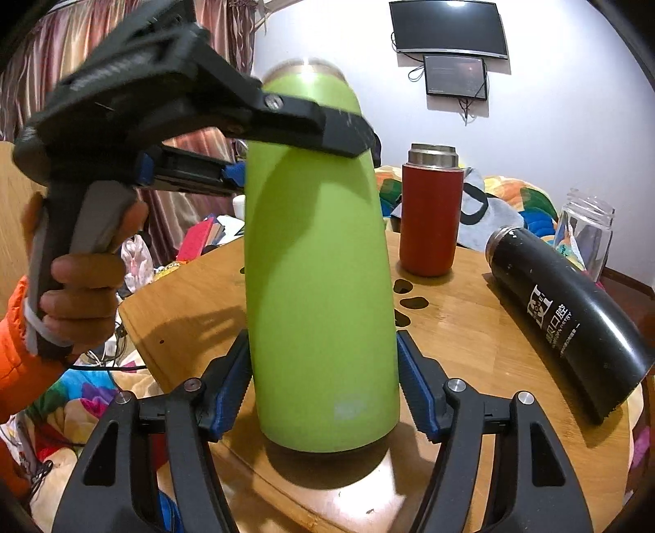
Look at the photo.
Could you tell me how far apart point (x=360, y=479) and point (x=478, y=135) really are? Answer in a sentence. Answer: That's roughly 1.79 meters.
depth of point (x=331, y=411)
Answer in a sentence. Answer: Point (x=331, y=411) sits about 0.08 meters away.
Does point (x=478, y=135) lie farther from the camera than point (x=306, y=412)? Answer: Yes
